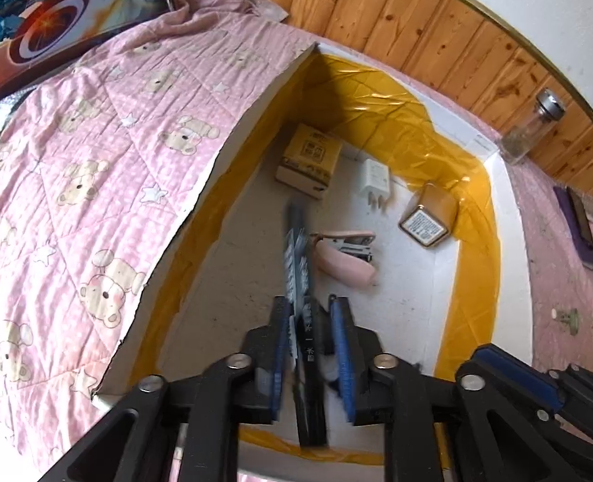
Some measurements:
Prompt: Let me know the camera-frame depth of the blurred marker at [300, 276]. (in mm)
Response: Around 125 millimeters.

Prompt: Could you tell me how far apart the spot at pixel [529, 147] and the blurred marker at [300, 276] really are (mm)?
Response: Straight line: 608 millimeters.

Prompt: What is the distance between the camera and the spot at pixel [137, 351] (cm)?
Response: Estimated at 11.0 centimeters.

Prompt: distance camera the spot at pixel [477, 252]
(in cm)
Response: About 23.4 centimeters from the camera.

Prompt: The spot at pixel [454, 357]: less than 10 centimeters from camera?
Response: nope

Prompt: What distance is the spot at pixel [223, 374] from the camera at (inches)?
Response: The camera is 2.9 inches from the spot at pixel [223, 374].

